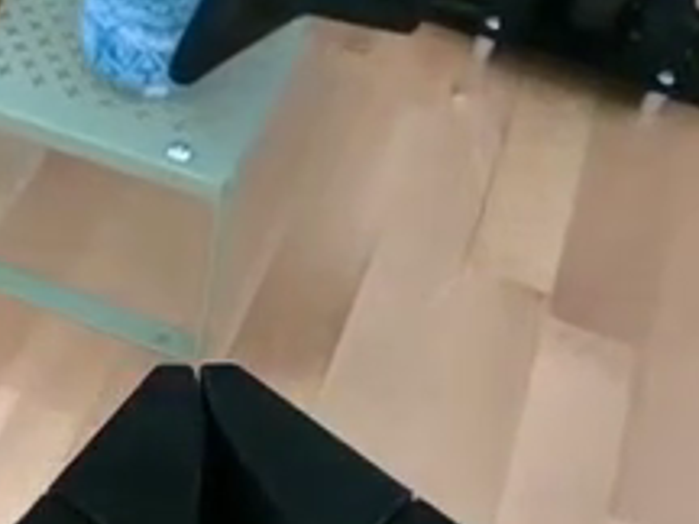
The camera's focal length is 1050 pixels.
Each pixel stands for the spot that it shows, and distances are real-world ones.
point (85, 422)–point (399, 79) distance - 12.3 inches
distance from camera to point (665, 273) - 24.5 inches
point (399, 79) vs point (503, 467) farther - Point (399, 79)
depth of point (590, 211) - 25.3 inches
